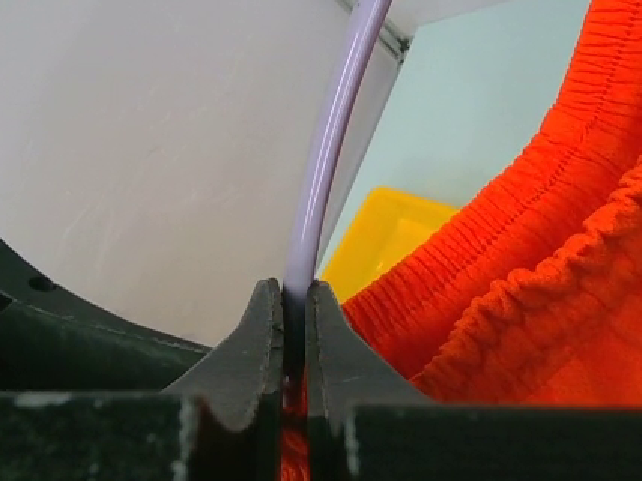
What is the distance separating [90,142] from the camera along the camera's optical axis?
73.0cm

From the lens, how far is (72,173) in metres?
0.716

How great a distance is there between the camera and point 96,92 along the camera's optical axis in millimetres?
732

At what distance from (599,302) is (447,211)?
1.727 feet

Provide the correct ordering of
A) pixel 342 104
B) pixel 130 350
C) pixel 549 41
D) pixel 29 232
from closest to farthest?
pixel 342 104 < pixel 130 350 < pixel 29 232 < pixel 549 41

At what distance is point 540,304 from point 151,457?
155 mm

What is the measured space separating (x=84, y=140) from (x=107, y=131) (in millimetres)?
32

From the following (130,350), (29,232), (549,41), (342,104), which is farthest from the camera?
(549,41)

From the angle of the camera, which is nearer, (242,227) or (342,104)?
(342,104)

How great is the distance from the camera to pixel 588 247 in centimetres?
16.9

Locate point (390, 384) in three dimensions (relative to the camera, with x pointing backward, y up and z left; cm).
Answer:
(-8.5, -2.1, -1.0)

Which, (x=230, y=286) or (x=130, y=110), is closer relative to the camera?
(x=130, y=110)

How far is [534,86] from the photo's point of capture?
29.97 inches

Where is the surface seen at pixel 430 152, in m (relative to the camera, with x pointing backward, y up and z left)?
(-0.848, 0.126, -0.157)

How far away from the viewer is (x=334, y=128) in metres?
0.125

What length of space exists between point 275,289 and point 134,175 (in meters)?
0.679

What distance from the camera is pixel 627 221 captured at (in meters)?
0.171

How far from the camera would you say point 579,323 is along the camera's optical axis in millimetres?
172

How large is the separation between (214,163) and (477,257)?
2.275 ft

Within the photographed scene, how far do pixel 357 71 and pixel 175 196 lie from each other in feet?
2.339

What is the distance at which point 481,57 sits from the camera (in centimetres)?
86.1

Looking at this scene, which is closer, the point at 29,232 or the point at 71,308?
the point at 71,308

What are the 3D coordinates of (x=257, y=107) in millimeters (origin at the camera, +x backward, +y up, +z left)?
(-884, 201, 96)
